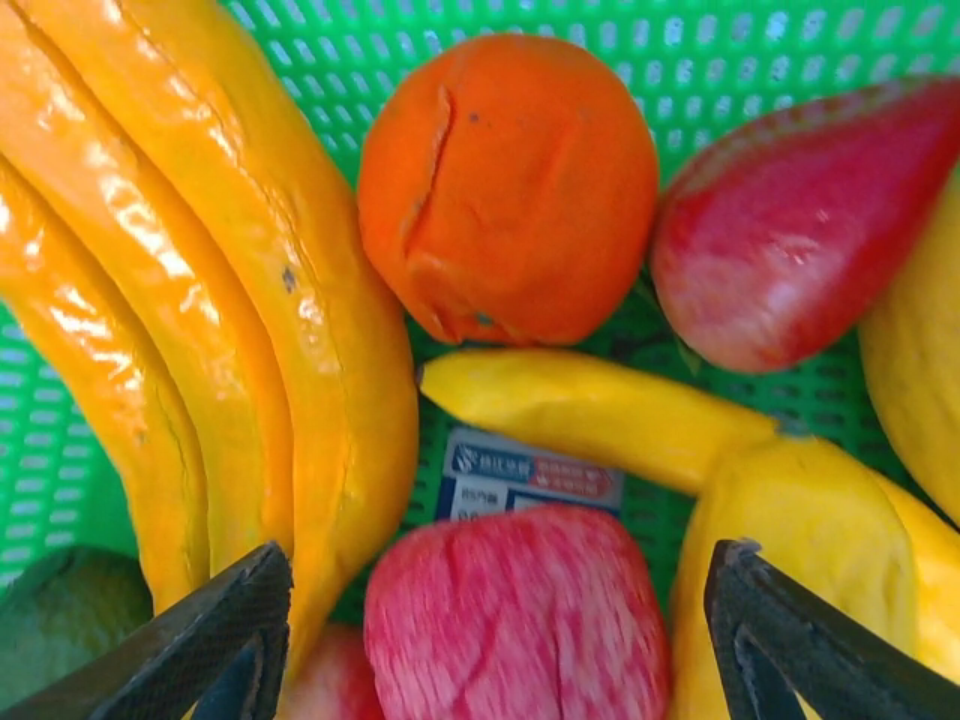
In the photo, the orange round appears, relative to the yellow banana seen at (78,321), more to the right.
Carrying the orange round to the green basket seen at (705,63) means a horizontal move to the right in the frame.
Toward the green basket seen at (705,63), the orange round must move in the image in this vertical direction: up.
